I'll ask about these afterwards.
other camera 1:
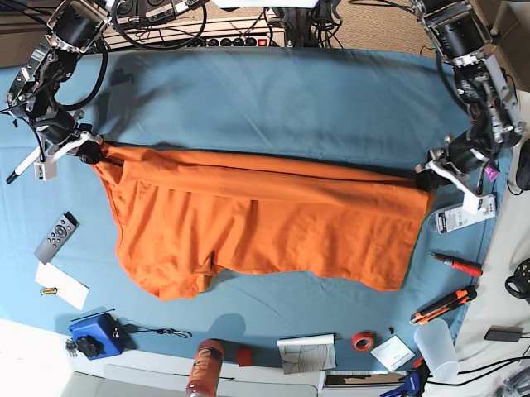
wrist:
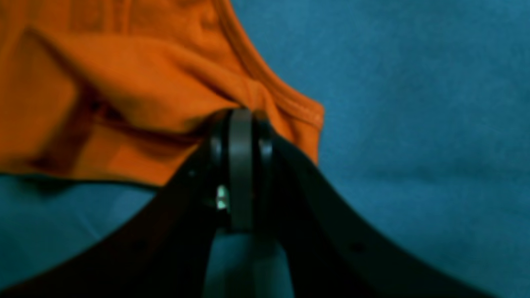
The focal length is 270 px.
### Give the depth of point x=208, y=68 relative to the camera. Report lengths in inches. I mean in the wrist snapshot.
4.6 in.

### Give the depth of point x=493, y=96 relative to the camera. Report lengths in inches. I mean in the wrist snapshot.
4.0 in.

